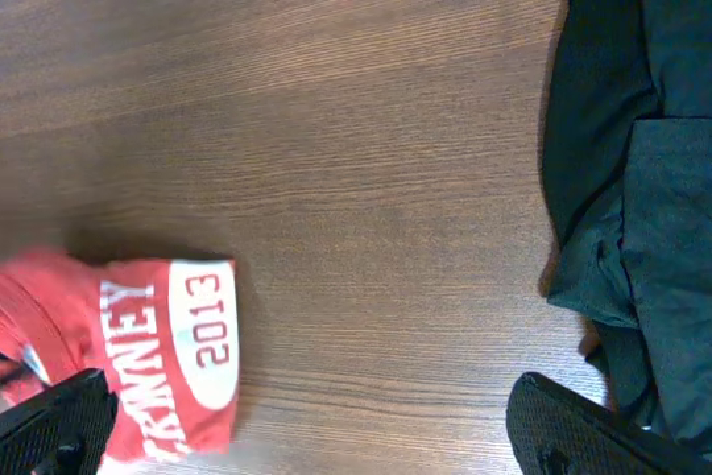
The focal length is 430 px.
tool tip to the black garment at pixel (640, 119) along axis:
211 millimetres
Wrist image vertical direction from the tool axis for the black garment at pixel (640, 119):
up
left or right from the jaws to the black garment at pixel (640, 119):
right
